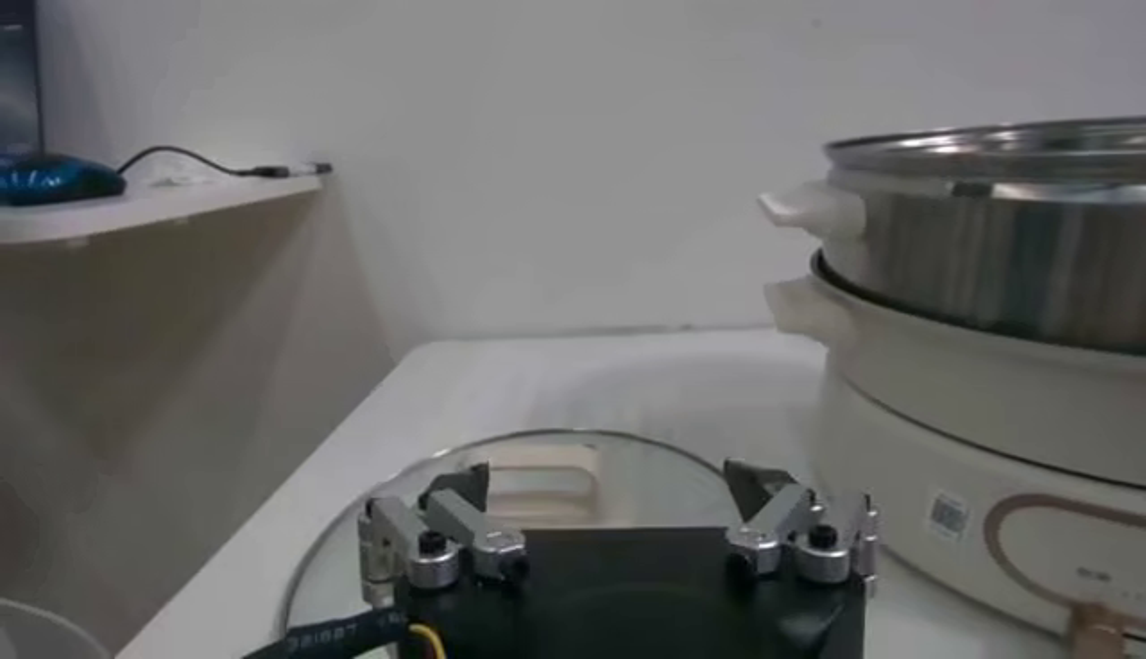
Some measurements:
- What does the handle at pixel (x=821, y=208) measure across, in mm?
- 50 mm
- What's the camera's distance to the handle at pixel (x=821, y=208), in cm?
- 30.4 cm
